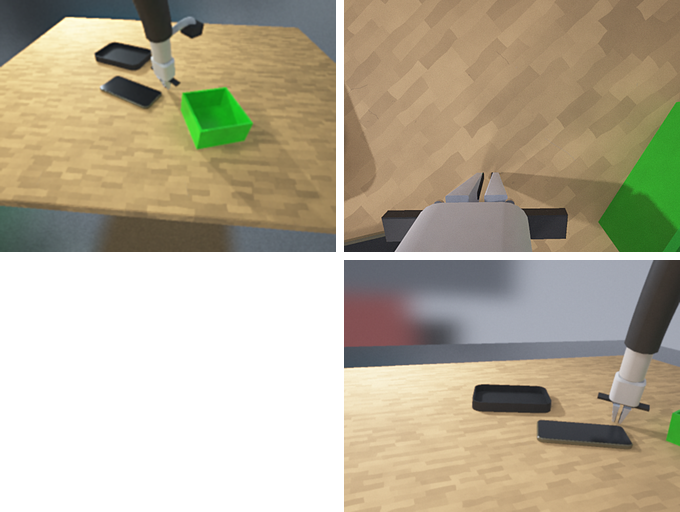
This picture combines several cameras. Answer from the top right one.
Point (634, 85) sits 5.2 in from the camera.
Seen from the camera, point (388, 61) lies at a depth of 5.9 in.
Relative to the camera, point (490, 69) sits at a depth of 5.6 in.
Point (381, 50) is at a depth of 6.0 in.
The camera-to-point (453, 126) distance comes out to 5.7 in.
